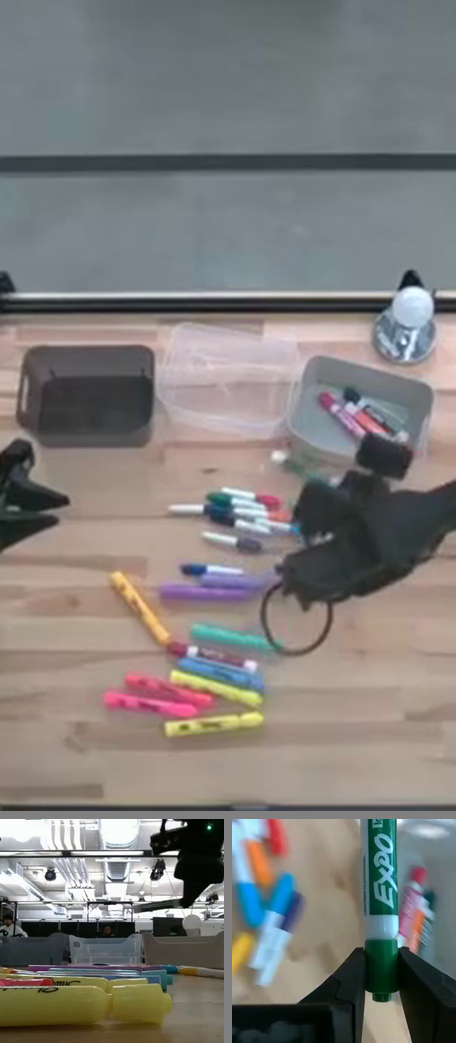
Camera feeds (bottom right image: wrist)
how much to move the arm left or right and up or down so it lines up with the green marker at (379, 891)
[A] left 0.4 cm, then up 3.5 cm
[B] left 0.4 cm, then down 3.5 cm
[A]
